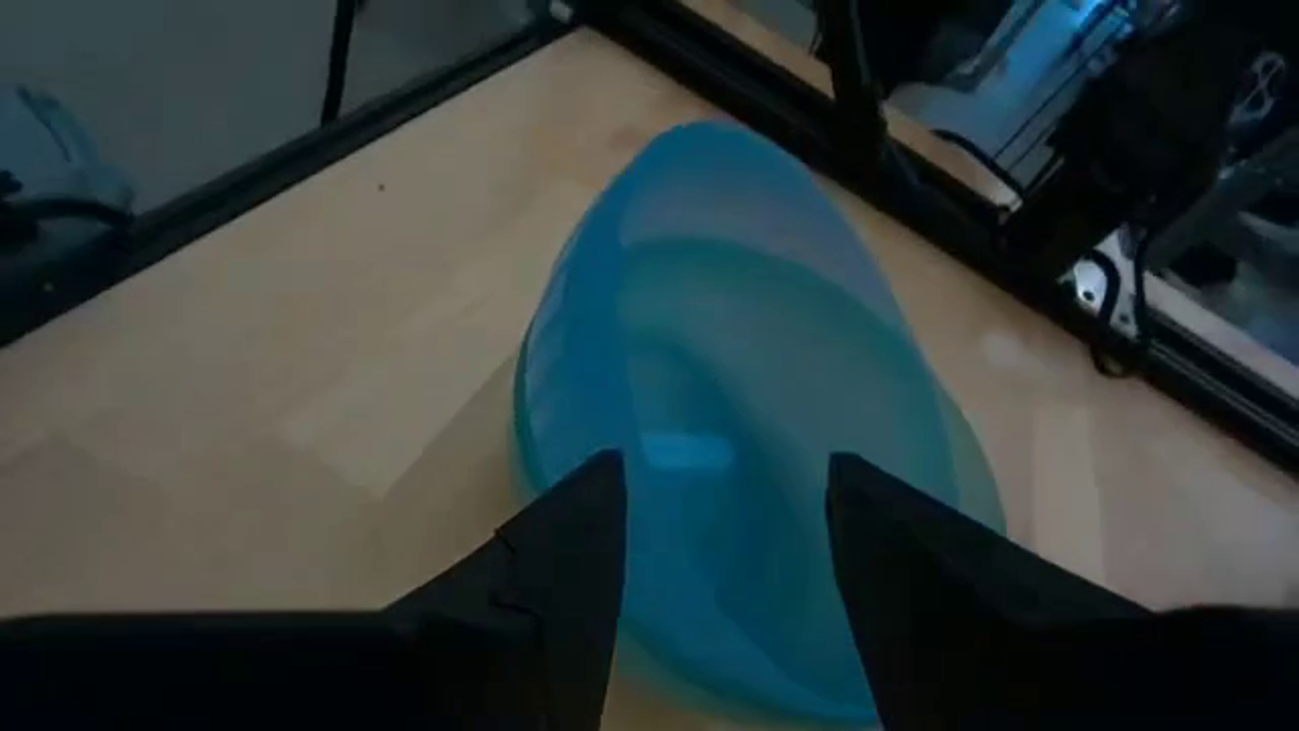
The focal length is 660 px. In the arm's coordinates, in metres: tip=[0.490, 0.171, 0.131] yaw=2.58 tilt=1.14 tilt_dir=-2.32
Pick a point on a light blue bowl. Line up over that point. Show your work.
Light blue bowl: at (723, 358)
Going straight down, the gripper lands at: (531, 698)
Gap right in the image ≈ 0.040 m
Gap up in the image ≈ 0.101 m
Image right, in the arm's axes = (cos(yaw), sin(yaw)) = (cos(2.58), sin(2.58)) = (-0.846, 0.533)
Image up, in the arm's axes = (-sin(yaw), cos(yaw)) = (-0.533, -0.846)
Move = gap right × image right + gap up × image up = 0.040 × (-0.846, 0.533) + 0.101 × (-0.533, -0.846) = (-0.088, -0.064) m
Target = tip + move = (0.490, 0.171) + (-0.088, -0.064) = (0.402, 0.107) m
Length of the move = √((-0.088)² + (-0.064)²) = 0.109 m
Lined up already (within 0.02 m)? 0.109 ≥ 0.02, so no
